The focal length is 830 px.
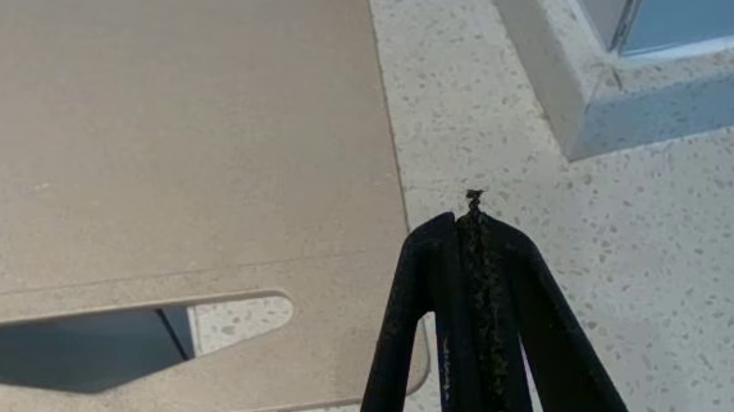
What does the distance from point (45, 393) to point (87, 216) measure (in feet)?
0.245

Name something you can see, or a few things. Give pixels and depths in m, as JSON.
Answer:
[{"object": "cutting board", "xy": [105, 87], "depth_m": 0.376}]

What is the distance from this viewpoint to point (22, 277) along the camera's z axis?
1.076 feet

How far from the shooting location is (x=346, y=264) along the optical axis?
1.078 ft

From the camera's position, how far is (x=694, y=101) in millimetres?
345

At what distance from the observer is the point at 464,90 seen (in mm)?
378

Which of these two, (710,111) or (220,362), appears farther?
(710,111)

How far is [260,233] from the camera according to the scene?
1.103 feet

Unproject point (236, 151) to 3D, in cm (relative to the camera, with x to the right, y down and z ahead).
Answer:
(-5.5, -2.2, 35.8)

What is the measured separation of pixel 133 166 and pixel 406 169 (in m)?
0.115

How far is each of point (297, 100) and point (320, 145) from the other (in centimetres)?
2.7

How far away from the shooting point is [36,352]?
32.7 cm

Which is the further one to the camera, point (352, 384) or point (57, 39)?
point (57, 39)

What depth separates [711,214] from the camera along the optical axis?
34.6 centimetres

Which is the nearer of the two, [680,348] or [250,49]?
[680,348]

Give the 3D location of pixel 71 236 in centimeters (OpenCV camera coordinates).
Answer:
(-11.9, 1.3, 33.7)

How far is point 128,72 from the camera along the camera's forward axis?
38.2 centimetres

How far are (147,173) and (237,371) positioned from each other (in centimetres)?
9.8
